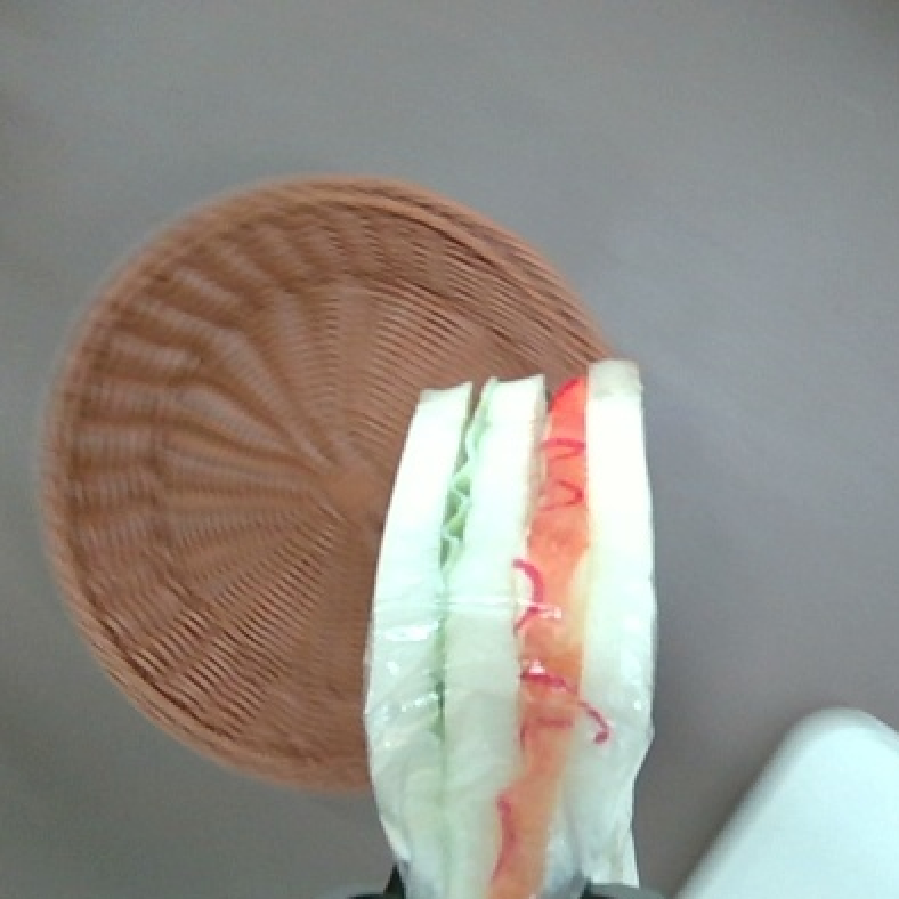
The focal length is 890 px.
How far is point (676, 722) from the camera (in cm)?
47.6
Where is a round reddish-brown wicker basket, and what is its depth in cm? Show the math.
Location: (249, 366)
Opposite edges: (139, 704), (425, 192)
Span in the image = √((425 - 139)² + (704 - 192)²) = 586 px
Physical span ≈ 28.2 cm
Depth = focal length · physical span / span in the image = 890 · 28.2 / 586 = 42.8 cm
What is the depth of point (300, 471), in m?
0.462
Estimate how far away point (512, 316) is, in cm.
42.8
